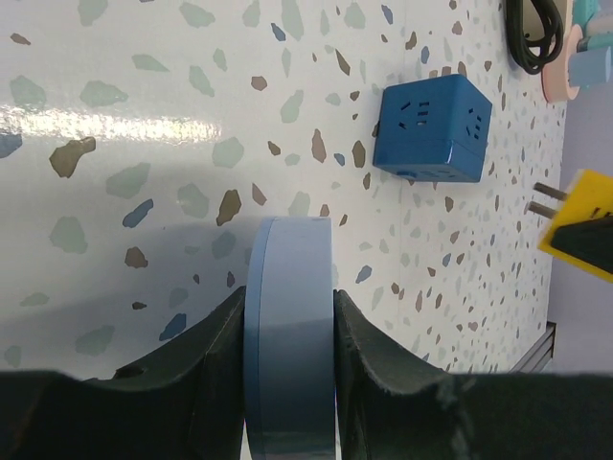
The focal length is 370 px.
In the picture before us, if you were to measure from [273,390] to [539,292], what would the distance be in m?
0.680

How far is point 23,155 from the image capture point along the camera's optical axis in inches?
5.23

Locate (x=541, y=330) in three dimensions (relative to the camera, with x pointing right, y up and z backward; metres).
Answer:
(0.421, -0.178, -0.680)

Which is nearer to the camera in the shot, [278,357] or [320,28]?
[278,357]

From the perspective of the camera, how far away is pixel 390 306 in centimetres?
31.3

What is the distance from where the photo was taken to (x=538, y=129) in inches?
21.29

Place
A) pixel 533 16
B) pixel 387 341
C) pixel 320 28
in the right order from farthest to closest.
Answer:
1. pixel 533 16
2. pixel 320 28
3. pixel 387 341

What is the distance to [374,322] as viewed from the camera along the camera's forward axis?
11.81 inches

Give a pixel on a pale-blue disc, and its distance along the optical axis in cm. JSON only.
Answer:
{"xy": [288, 327], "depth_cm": 10.9}

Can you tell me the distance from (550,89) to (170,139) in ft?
1.841

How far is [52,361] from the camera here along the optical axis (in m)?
0.146

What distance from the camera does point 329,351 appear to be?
10.8 cm

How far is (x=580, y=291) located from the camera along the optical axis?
67.9cm

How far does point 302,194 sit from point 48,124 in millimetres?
131

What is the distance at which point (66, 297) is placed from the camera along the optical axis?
147 millimetres

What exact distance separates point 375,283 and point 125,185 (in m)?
0.198

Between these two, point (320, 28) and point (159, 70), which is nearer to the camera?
point (159, 70)

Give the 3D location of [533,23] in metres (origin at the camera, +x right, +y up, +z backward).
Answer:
(0.258, 0.245, -0.431)
